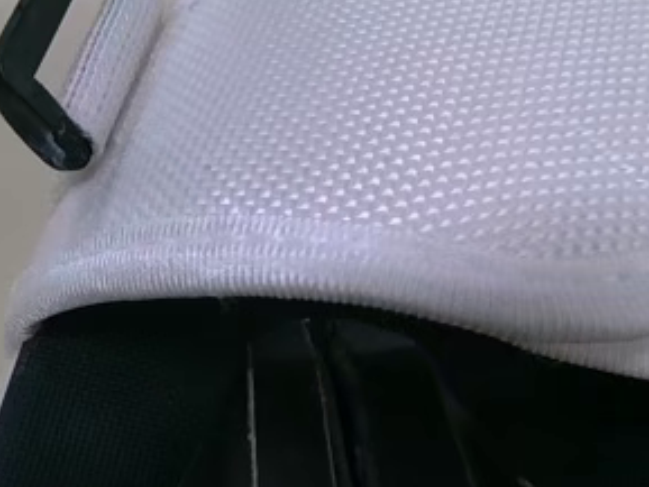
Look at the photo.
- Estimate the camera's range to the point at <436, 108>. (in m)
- ~0.087 meters.
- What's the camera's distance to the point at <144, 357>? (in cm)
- ~9.2 centimeters.
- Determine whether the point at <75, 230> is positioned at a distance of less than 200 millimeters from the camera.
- Yes.
